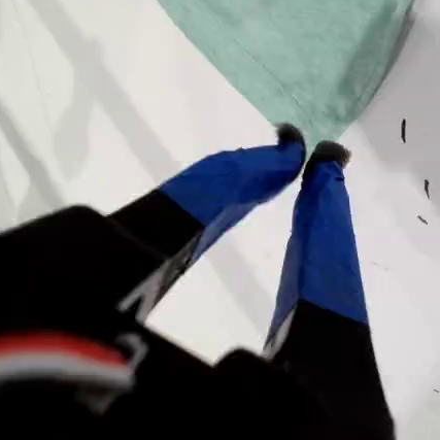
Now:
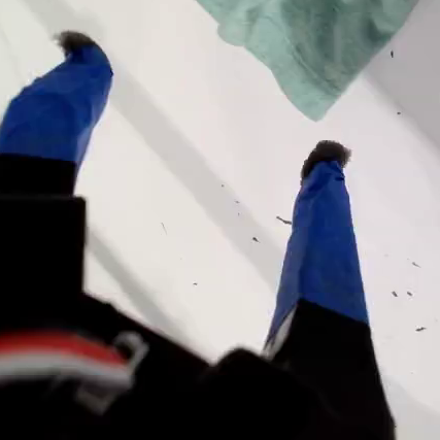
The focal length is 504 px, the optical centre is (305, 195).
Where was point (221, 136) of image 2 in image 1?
[187, 134]
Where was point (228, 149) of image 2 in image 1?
[193, 147]
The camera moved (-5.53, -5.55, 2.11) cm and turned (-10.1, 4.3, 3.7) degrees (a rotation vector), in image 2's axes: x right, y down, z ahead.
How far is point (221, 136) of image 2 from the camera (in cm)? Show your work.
Match in image 1: (187, 134)
Lens distortion: small
Without the rotation = (187, 134) rotated by (10.1, -4.3, -3.7) degrees = (134, 48)
Parallax in y = 48 - 136 = -88 px
Pixels from centre = 48 - 195 = -147 px
Depth = (focal length * move down - pixels from centre * move ahead) / parallax = (504 * (-5.55) - (-147) * 2.11) / (-88) = (-2797.2 - (-310.17)) / (-88) = -2487.03 / (-88) = 28.3 cm
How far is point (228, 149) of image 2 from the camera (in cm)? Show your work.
Match in image 1: (193, 147)
Lens distortion: small
Without the rotation = (193, 147) rotated by (10.1, -4.3, -3.7) degrees = (142, 62)
Parallax in y = 62 - 149 = -87 px
Pixels from centre = 62 - 195 = -133 px
Depth = (focal length * move down - pixels from centre * move ahead) / parallax = (504 * (-5.55) - (-133) * 2.11) / (-87) = (-2797.2 - (-280.63)) / (-87) = -2516.57 / (-87) = 28.9 cm
